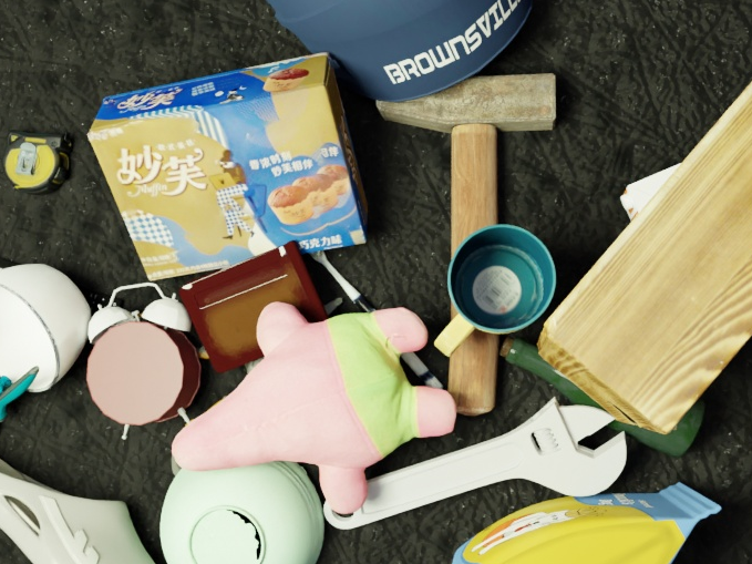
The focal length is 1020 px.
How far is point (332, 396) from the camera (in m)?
0.806
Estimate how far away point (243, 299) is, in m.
0.892
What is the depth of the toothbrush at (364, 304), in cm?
92.3
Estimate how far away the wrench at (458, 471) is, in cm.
87.8
